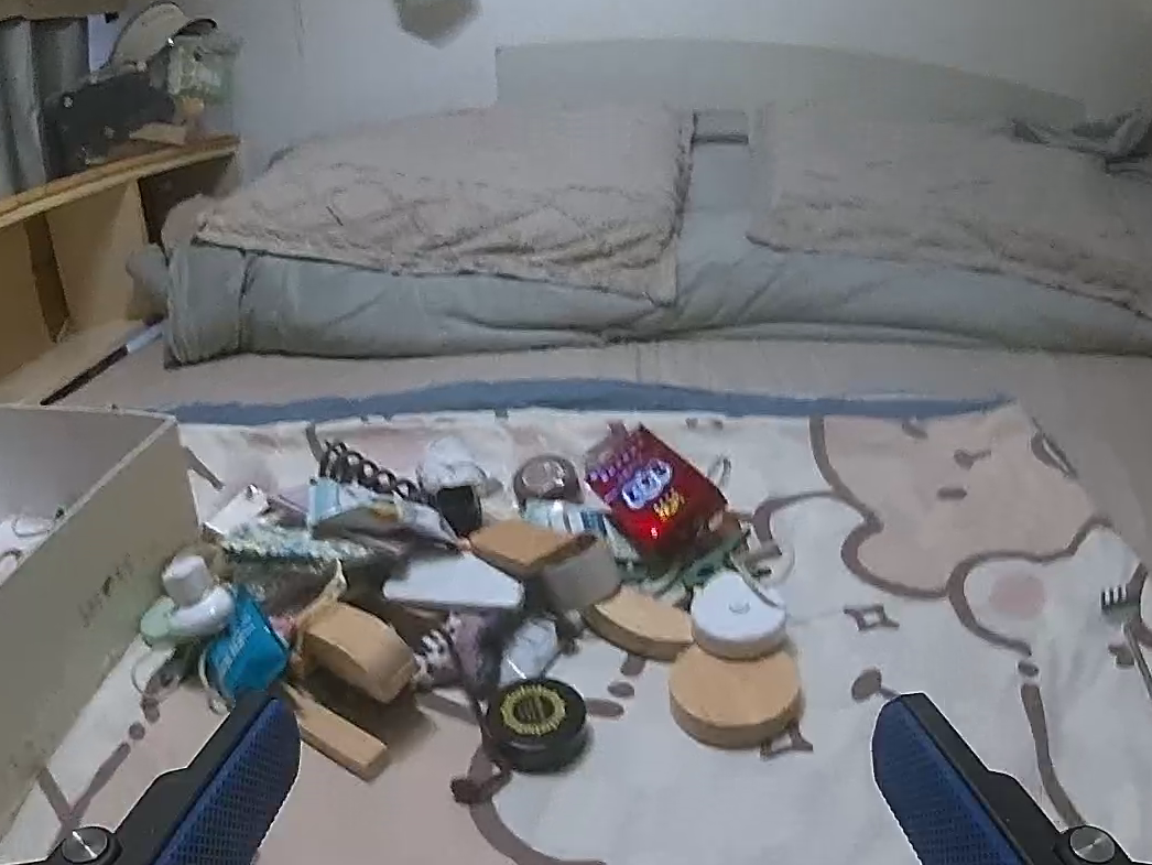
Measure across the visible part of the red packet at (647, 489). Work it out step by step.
Real size ≈ 5.8 cm
Edge pixels: (615, 522), (681, 457)
Apparent size = √((681 − 615)² + (522 − 457)²) = 93 px
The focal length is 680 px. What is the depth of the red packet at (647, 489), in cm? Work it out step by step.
Distance = focal length × real size ÷ apparent size = 680 × 5.8 ÷ 93 = 42.4 cm
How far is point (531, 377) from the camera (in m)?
0.76
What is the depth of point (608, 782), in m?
0.29
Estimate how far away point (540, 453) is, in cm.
52.2
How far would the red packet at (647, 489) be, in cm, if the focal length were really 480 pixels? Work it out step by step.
Distance = focal length × real size ÷ apparent size = 480 × 5.8 ÷ 93 = 29.9 cm
